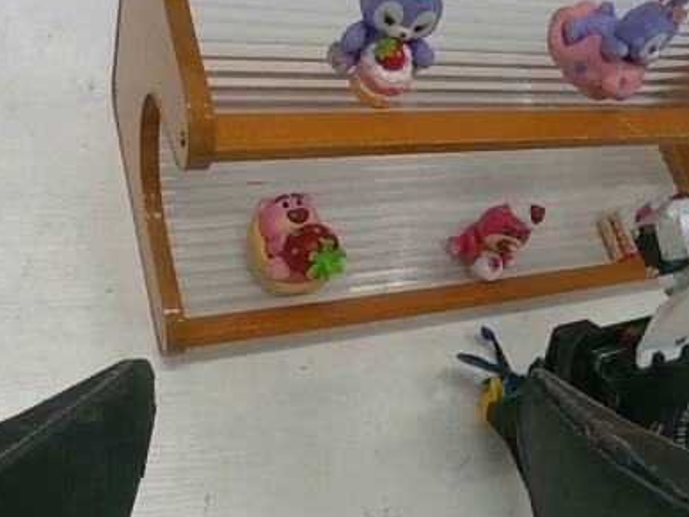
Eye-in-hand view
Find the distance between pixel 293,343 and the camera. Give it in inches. I'd say 17.2 inches.
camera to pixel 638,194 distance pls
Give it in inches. It's roughly 23.8 inches from the lens.
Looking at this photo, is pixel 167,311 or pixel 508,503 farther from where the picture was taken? Pixel 508,503 is more distant.
